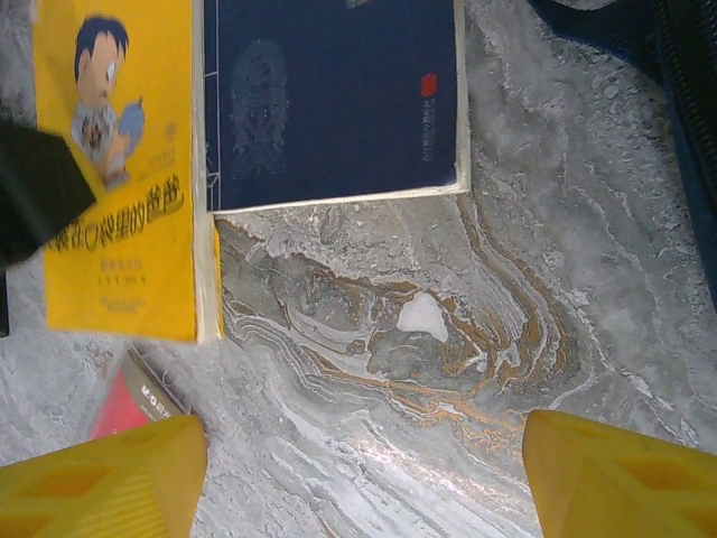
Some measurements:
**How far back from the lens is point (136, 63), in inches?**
approximately 9.0 inches

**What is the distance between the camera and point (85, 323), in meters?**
approximately 0.260 meters

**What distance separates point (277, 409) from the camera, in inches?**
approximately 8.3 inches

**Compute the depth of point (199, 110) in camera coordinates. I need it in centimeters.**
approximately 21.1 centimeters

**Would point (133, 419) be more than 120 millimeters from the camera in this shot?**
yes

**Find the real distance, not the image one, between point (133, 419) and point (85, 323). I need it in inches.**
approximately 2.5 inches

